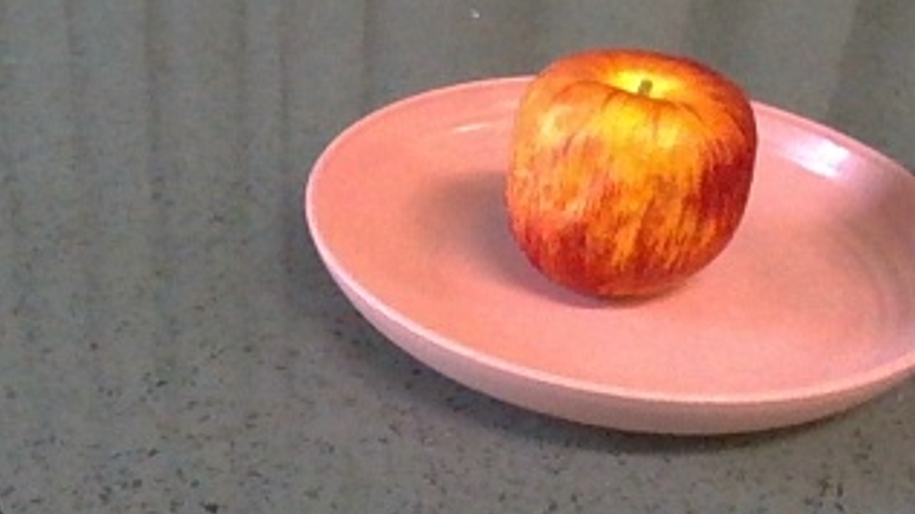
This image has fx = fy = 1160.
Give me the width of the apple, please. roughly 66 mm
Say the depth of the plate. Depth: 350 mm.
